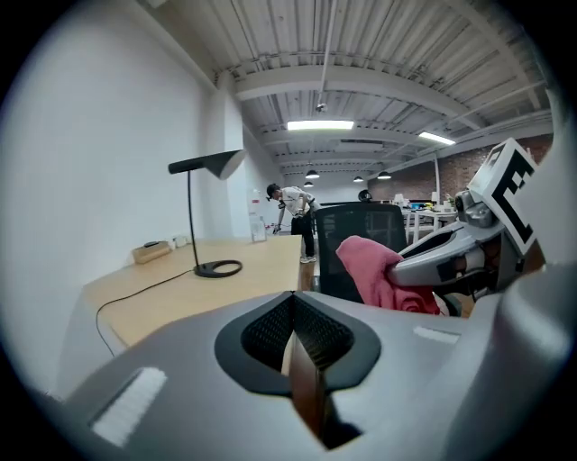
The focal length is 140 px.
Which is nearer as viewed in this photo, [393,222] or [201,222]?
[393,222]

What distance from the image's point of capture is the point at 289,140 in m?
3.24

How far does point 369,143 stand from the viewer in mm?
3269

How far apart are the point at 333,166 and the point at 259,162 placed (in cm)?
284.0

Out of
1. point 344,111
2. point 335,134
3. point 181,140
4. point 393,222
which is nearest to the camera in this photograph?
point 393,222

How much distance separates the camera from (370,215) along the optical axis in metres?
0.65

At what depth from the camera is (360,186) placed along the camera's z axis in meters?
4.73

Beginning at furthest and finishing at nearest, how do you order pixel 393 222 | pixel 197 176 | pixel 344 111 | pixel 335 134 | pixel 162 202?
pixel 335 134, pixel 344 111, pixel 197 176, pixel 162 202, pixel 393 222

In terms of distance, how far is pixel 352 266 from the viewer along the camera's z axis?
0.16 meters

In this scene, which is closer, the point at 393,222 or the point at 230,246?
the point at 393,222

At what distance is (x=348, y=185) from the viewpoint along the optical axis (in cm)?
473.7

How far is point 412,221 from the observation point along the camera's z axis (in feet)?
9.87

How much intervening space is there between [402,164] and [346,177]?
93.05 inches

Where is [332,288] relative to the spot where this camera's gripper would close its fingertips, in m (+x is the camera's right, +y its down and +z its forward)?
(0.202, 0.248, 0.504)

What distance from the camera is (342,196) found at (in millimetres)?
4813

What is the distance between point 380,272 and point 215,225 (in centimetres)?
160.8

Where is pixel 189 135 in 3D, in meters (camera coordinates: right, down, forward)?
(-0.995, -0.921, 1.034)

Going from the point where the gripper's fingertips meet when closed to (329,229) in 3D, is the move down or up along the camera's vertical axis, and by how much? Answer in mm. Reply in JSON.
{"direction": "up", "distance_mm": 42}

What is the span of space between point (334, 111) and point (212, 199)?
9.788ft

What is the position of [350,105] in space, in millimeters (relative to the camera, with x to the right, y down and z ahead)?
(1242, -2469, 2082)

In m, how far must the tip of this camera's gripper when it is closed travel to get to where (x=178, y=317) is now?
0.37

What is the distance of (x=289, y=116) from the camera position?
8.224 ft

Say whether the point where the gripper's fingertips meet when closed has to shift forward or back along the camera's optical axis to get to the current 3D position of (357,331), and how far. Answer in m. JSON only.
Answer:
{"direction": "back", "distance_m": 0.057}

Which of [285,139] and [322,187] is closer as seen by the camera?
[285,139]

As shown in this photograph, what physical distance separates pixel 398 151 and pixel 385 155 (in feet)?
1.66

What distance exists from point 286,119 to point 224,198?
2533 mm

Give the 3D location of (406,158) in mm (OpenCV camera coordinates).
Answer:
(4517, -2636, 3974)
